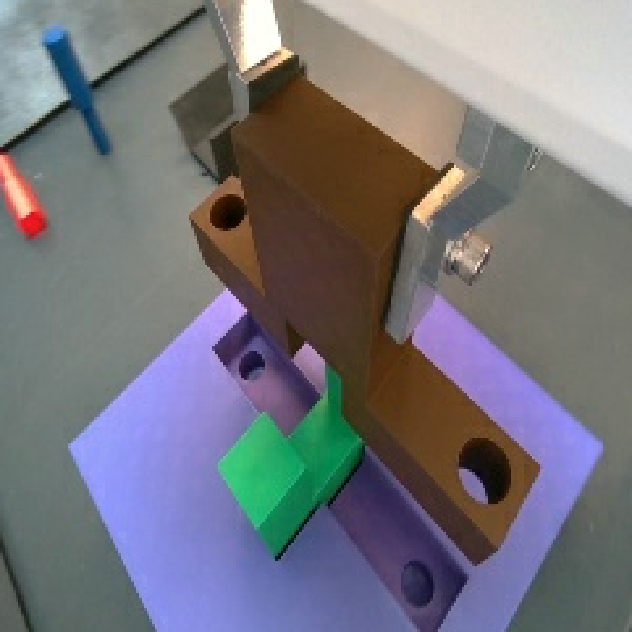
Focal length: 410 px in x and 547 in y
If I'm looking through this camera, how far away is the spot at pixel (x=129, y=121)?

Around 47.7 cm.

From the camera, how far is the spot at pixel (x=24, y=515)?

I'd say 29.3 cm.

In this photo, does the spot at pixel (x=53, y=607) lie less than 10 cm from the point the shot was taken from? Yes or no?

No.

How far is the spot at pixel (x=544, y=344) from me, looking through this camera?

Roughly 32.6 cm from the viewpoint.

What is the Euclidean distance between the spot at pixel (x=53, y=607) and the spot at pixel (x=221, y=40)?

Just about 29.0 cm.

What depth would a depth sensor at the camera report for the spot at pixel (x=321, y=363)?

27.1 cm, roughly.

